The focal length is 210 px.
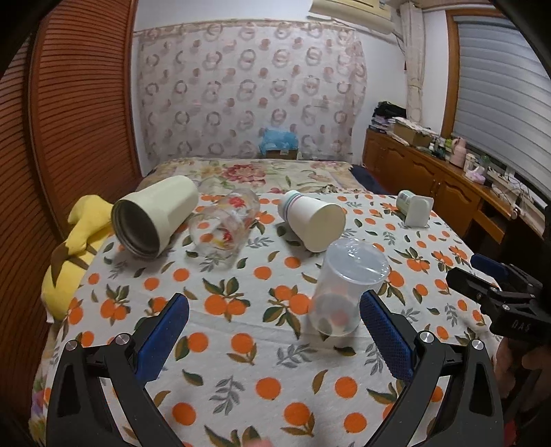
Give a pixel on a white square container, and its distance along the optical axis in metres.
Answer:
(415, 208), 0.338 metres

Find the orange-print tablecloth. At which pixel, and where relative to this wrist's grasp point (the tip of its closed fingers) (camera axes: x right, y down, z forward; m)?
[241,330], offset (-0.032, 0.059, 0.058)

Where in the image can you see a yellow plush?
(74, 248)

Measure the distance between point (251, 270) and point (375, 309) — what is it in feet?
0.60

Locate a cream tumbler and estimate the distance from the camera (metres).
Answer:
(155, 217), 0.220 metres

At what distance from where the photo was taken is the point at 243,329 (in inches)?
7.46

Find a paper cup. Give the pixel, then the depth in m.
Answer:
(312, 220), 0.251 m

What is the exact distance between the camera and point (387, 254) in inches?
11.27

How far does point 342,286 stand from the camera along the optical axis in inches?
5.86

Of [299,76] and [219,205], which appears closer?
[219,205]

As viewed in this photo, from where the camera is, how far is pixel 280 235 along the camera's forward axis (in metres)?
0.31

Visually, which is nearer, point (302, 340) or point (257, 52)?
point (302, 340)

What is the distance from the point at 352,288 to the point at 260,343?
0.327 ft

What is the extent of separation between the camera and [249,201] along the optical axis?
11.56 inches

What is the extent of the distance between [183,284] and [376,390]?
0.768 ft

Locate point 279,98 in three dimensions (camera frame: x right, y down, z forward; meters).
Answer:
(0.041, -1.337, 1.776)

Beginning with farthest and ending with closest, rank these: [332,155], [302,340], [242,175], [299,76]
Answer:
[332,155] → [299,76] → [242,175] → [302,340]

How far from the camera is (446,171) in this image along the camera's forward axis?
107.3 centimetres

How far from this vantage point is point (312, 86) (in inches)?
67.28

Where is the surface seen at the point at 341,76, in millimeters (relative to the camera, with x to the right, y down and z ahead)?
(672, -1598, 1626)

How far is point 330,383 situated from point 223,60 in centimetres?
226.8

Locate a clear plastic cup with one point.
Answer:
[346, 287]

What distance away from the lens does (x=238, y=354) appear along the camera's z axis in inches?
6.62
